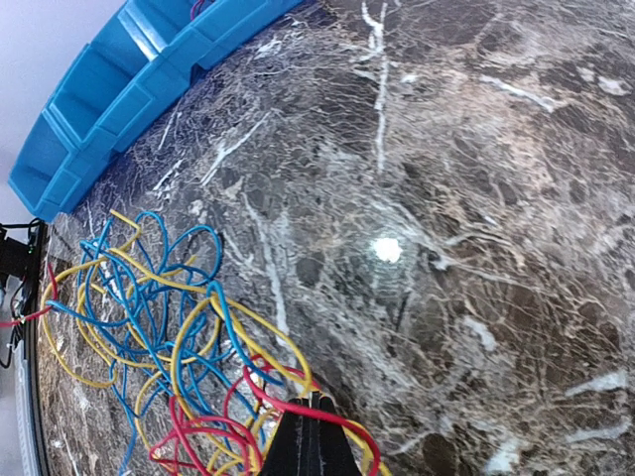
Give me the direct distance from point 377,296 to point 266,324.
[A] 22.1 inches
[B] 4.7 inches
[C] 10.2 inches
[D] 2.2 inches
[D]
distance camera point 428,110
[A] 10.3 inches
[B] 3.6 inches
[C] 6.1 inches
[C]
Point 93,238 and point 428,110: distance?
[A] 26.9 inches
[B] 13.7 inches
[B]
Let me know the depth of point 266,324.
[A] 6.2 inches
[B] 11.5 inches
[A]
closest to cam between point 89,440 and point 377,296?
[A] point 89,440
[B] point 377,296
[B]
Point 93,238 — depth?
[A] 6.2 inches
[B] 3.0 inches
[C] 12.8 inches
[C]
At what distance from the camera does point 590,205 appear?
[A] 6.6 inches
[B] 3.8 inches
[B]
